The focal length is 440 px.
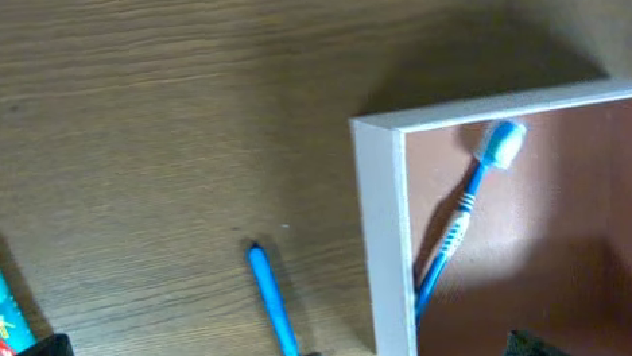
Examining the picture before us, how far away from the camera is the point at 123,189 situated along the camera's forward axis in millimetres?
287

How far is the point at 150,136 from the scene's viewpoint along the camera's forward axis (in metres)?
0.284

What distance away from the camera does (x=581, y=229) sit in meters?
0.347

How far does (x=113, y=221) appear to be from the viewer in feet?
0.951

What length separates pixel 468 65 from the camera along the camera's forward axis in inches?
12.14

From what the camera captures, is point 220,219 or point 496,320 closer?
point 220,219

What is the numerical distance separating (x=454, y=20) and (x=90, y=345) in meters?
0.342

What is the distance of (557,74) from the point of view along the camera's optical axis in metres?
0.320

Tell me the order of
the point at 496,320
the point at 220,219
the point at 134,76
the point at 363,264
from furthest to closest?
the point at 496,320 > the point at 363,264 > the point at 220,219 > the point at 134,76

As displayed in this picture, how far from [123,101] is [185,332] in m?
0.169

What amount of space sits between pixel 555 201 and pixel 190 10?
11.58 inches

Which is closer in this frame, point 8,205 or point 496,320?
point 8,205

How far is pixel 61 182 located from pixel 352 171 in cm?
19.6

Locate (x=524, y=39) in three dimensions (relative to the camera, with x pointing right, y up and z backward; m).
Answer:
(0.142, 0.094, -0.312)

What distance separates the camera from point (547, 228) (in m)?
0.343

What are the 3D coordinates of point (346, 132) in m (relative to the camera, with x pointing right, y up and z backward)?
(0.021, 0.030, -0.304)

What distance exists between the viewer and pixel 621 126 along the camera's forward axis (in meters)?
0.325

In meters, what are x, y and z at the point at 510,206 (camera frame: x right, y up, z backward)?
(0.145, -0.022, -0.334)

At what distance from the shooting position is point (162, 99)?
0.281 meters

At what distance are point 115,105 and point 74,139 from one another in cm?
3.5

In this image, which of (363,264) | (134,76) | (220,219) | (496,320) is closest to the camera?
(134,76)

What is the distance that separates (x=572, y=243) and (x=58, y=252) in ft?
1.250

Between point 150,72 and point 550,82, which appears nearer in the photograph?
point 150,72
